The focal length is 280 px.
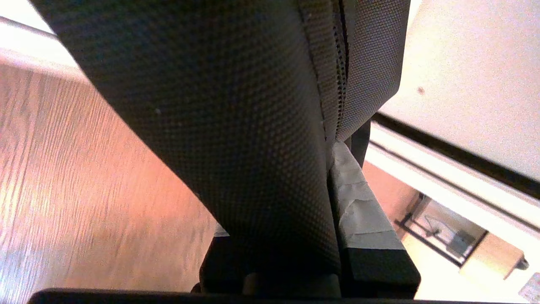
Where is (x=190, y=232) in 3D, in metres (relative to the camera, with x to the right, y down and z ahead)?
(-0.167, 0.164, 0.580)

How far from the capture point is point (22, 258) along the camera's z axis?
371 millimetres

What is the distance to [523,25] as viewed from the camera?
0.46 meters

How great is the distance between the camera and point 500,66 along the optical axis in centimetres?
46.9

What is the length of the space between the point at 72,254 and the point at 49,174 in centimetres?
14.9

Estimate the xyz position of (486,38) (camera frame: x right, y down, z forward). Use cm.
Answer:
(38.8, -20.9, 48.7)

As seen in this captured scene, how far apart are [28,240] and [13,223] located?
35 millimetres

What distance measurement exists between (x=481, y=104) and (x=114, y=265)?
27.91 inches

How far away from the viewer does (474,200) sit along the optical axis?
455mm

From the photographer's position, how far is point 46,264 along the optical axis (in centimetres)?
39.7

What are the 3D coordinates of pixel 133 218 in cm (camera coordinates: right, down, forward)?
(-23.1, 10.6, 46.4)

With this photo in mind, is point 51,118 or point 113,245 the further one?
point 113,245

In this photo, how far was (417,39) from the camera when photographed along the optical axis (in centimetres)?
56.6

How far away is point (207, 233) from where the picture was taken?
61.8 centimetres

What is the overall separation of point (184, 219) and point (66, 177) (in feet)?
0.77

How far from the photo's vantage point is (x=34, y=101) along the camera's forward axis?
11.96 inches

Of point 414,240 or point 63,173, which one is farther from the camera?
point 414,240

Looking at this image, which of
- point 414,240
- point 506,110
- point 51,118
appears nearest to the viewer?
point 51,118

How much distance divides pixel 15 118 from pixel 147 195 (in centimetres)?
20.8

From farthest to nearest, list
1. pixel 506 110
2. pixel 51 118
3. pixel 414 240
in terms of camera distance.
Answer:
pixel 414 240 > pixel 506 110 > pixel 51 118

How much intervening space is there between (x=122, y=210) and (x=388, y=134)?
506 mm

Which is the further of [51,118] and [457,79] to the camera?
[457,79]

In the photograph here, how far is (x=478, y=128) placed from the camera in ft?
1.57
